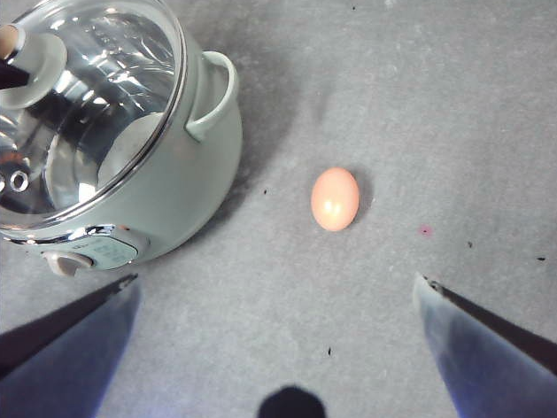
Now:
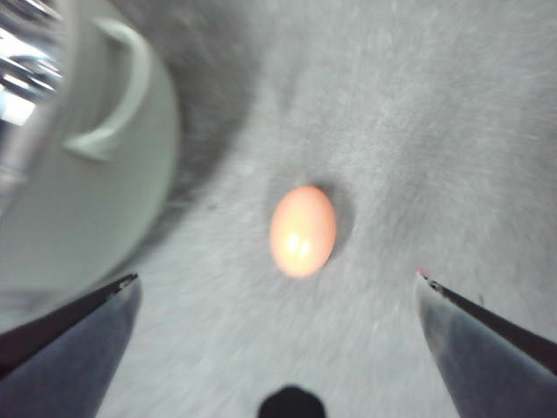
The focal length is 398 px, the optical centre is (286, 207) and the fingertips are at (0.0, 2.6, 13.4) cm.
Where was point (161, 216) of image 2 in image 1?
[226, 200]
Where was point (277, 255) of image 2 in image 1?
[316, 216]
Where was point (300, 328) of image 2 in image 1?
[335, 272]
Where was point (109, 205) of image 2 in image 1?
[201, 177]
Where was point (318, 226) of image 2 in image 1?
[346, 193]
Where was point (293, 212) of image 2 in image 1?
[327, 184]
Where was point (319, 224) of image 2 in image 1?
[347, 192]
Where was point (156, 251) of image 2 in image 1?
[222, 224]
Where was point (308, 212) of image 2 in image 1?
[339, 184]
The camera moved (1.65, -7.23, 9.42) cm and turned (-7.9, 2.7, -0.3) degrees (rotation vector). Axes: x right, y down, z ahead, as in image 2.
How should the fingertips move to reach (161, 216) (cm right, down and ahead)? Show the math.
Same point in image 1: (226, 200)
Lens distortion: small
Without the rotation = (226, 200) rotated by (7.9, -2.7, 0.3) degrees = (206, 144)
Parallax in y = 144 − 216 = -72 px
Pixels from centre = 144 − 207 = -63 px
Depth = (focal length × move down − pixels from centre × move ahead) ÷ parallax = (398 × (-7.23) − (-63) × 9.42) ÷ (-72) = (-2877.54 − (-593.46)) ÷ (-72) = -2284.08 ÷ (-72) = 31.7 cm
Right of the camera = (x − centre x) × depth ÷ focal length = (161 − 286) × 31.7 ÷ 398 = -10.0 cm
Down from the camera = (y − centre y) × depth ÷ focal length = (216 − 207) × 31.7 ÷ 398 = 0.7 cm
Offset = (right, down, depth) − fingertips = (-10.0, 0.7, 31.7) − (0.0, 2.6, 13.4) = (-10.0, -1.9, 18.3) cm
Between the fingers? no
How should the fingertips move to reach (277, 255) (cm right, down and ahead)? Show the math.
Same point in image 1: (316, 216)
Lens distortion: small
Without the rotation = (316, 216) rotated by (7.9, -2.7, 0.3) degrees = (297, 161)
Parallax in y = 161 − 255 = -94 px
Pixels from centre = 161 − 207 = -46 px
Depth = (focal length × move down − pixels from centre × move ahead) ÷ parallax = (398 × (-7.23) − (-46) × 9.42) ÷ (-94) = (-2877.54 − (-433.32)) ÷ (-94) = -2444.22 ÷ (-94) = 26.0 cm
Right of the camera = (x − centre x) × depth ÷ focal length = (277 − 286) × 26.0 ÷ 398 = -0.6 cm
Down from the camera = (y − centre y) × depth ÷ focal length = (255 − 207) × 26.0 ÷ 398 = 3.1 cm
Offset = (right, down, depth) − fingertips = (-0.6, 3.1, 26.0) − (0.0, 2.6, 13.4) = (-0.6, 0.5, 12.6) cm
Between the fingers? no
